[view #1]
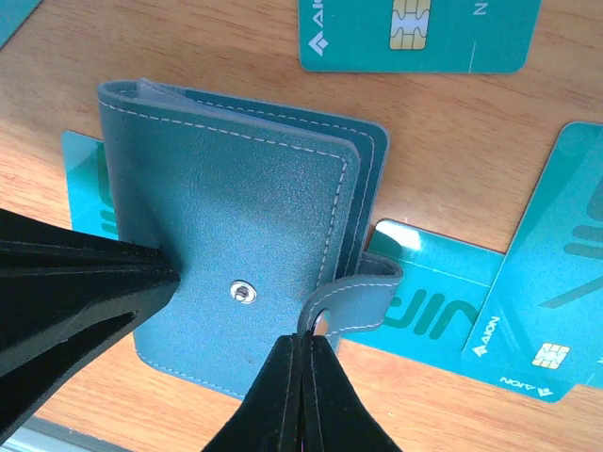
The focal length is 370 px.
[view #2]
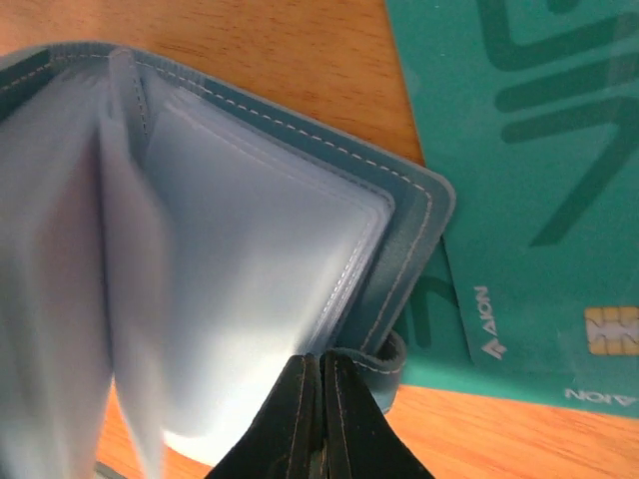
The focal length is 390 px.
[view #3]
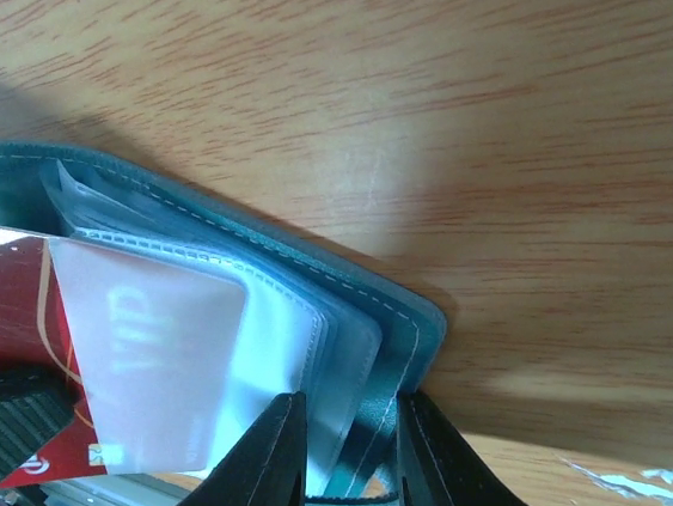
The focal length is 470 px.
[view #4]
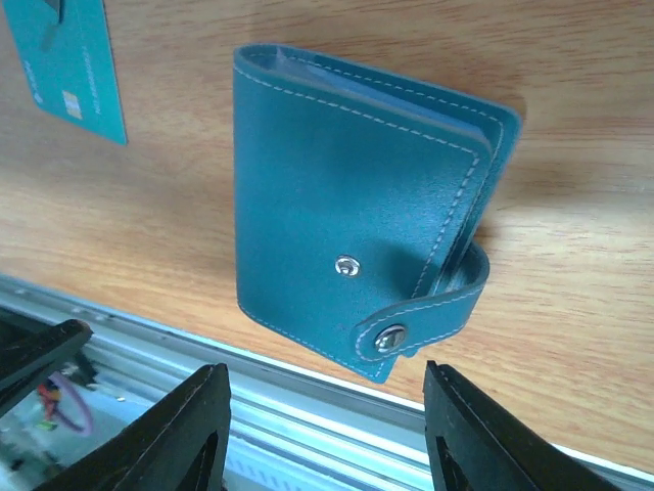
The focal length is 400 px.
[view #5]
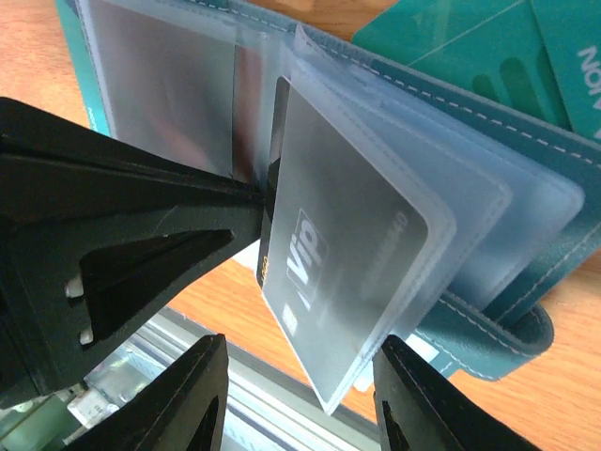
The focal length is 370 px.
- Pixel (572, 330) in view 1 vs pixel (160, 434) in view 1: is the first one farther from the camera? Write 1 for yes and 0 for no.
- 0
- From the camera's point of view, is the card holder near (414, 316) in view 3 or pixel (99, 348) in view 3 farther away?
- pixel (99, 348) in view 3
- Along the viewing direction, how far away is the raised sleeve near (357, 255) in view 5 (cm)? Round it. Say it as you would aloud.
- eight centimetres
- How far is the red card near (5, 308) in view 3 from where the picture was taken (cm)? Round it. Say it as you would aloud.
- ten centimetres
